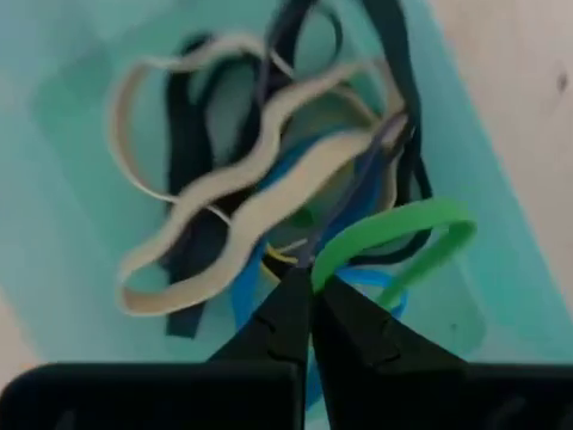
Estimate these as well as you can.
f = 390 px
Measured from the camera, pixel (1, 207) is 0.20 m away.
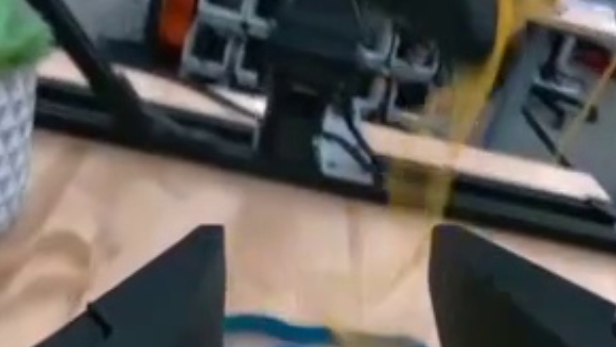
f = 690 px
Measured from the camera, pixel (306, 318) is 0.48 m away.
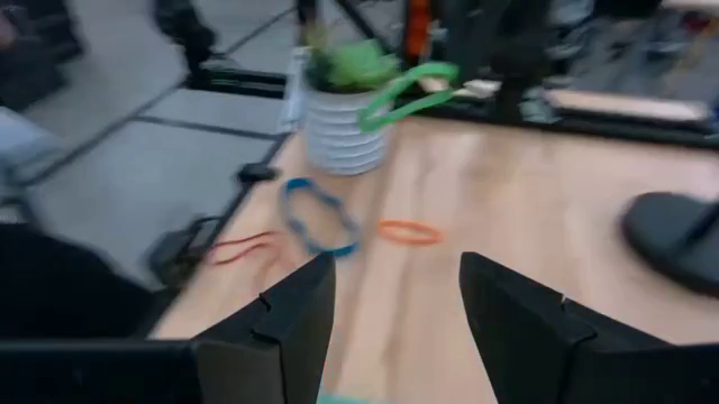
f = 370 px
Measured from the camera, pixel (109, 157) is 1.98 m away.
